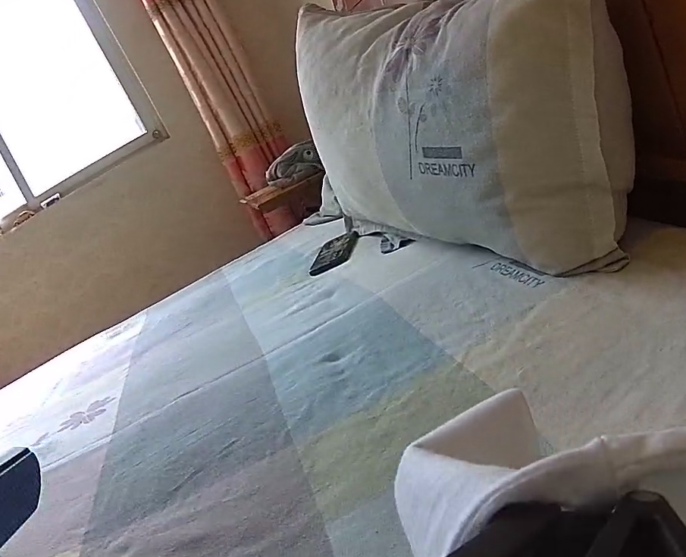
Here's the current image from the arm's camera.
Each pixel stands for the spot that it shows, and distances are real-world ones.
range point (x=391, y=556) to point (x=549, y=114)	0.43 m.
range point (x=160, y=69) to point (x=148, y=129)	0.28 m.
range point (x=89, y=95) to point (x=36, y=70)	0.29 m.
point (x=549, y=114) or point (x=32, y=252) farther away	Point (x=32, y=252).
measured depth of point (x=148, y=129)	2.34 m.
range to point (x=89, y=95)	2.29 m.
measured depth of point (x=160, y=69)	2.25 m.
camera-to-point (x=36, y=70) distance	2.20 m.
